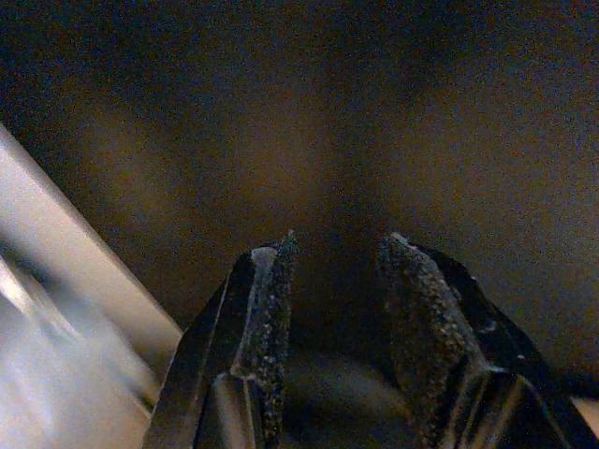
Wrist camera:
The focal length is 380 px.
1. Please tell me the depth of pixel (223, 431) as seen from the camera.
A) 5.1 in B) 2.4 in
B
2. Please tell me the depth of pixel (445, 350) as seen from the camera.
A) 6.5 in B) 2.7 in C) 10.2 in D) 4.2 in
B
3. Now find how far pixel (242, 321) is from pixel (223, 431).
0.7 in
